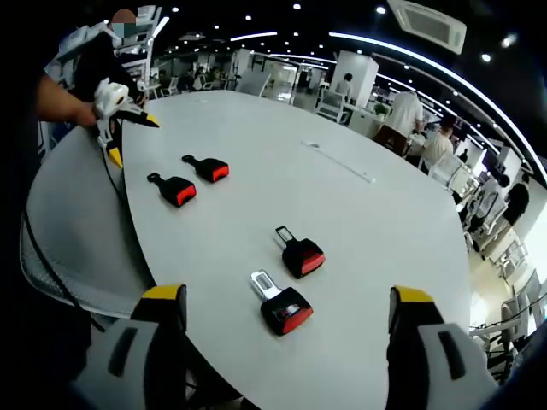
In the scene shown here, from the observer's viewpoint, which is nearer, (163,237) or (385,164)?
(163,237)

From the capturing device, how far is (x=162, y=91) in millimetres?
3357

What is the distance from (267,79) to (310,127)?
3.989 ft

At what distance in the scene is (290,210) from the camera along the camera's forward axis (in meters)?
0.341

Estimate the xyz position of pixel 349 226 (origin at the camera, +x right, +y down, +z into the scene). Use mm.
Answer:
(138, 34, 339)

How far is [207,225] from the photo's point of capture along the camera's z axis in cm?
27.8

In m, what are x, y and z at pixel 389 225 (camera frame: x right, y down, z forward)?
(0.254, 0.036, 0.367)

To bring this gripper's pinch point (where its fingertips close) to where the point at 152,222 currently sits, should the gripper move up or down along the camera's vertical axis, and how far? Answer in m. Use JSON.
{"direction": "up", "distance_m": 0.039}

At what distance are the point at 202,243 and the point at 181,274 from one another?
0.060 metres

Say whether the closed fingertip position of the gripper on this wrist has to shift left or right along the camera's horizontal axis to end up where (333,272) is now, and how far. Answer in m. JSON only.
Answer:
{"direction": "right", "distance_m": 0.077}

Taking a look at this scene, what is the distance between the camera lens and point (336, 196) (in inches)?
16.09

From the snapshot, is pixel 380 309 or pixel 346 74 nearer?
pixel 380 309

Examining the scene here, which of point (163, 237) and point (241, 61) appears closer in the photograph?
point (163, 237)

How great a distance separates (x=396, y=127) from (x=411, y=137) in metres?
0.281

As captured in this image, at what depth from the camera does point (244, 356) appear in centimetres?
15.0

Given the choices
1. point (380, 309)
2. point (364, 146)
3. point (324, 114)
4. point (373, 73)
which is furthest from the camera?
point (373, 73)

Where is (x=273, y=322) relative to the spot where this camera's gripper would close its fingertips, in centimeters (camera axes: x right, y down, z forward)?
(-1.1, 6.2, 4.6)

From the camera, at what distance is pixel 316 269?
255 mm

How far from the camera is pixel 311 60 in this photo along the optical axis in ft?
16.190

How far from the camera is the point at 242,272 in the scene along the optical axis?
0.232m

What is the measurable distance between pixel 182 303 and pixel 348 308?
214mm

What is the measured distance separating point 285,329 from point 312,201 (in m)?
0.263

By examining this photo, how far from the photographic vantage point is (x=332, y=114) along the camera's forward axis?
260.5cm

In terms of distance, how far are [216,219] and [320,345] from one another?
0.806 ft

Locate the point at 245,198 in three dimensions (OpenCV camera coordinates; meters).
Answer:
(-0.066, -0.021, 0.344)

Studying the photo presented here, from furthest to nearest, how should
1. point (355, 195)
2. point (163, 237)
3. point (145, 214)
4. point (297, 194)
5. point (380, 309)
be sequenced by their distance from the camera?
point (355, 195)
point (297, 194)
point (145, 214)
point (163, 237)
point (380, 309)

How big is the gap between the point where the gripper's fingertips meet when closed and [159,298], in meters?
0.089
